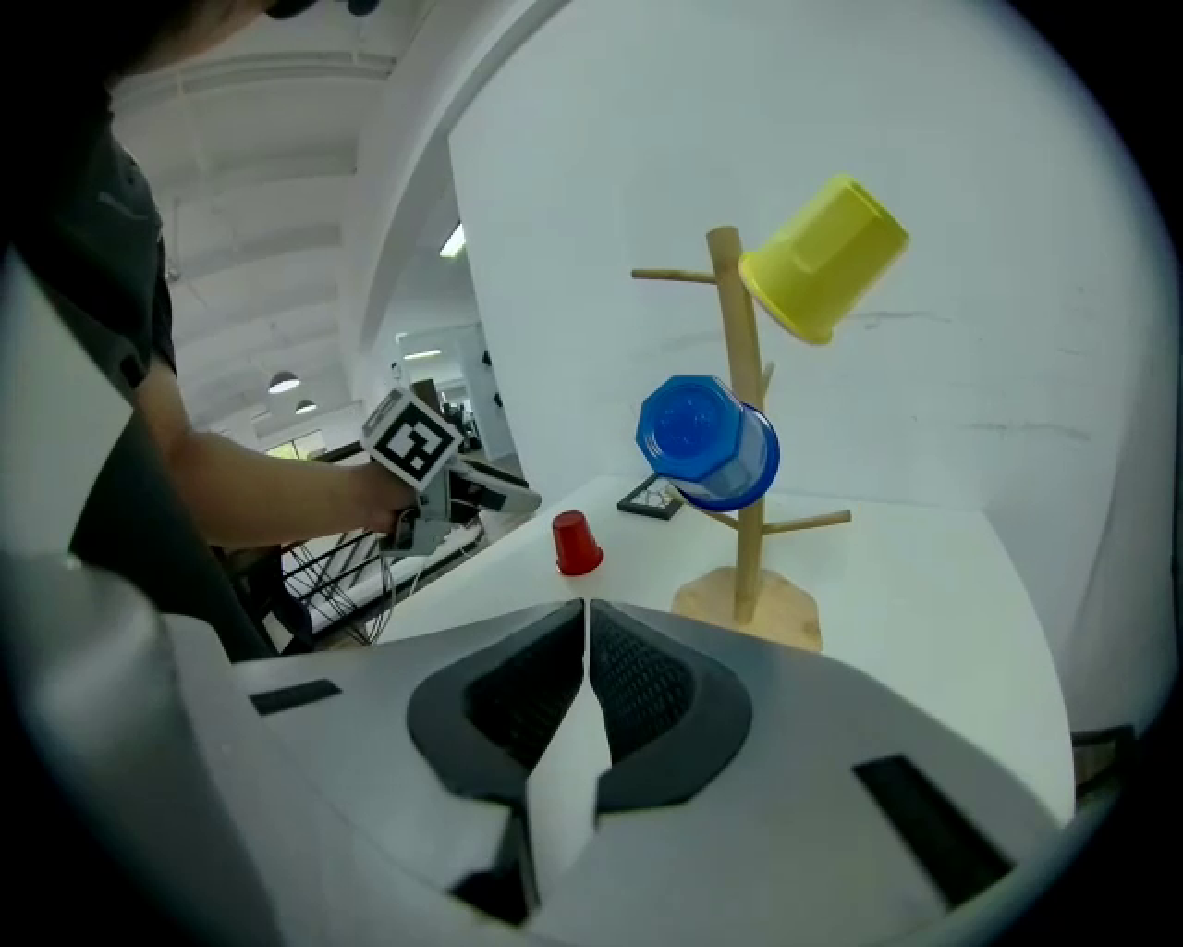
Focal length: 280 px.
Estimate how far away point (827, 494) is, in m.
0.393
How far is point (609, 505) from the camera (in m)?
0.569
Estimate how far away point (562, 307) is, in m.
0.624
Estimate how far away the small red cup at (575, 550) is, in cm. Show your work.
Real size ≈ 9.0 cm
Opposite edges: (558, 517), (586, 571)
Size in pixels = √((586 - 558)² + (571 - 517)²) = 61 px
Depth = focal length · real size / size in pixels = 280 · 9.0 / 61 = 41.3 cm
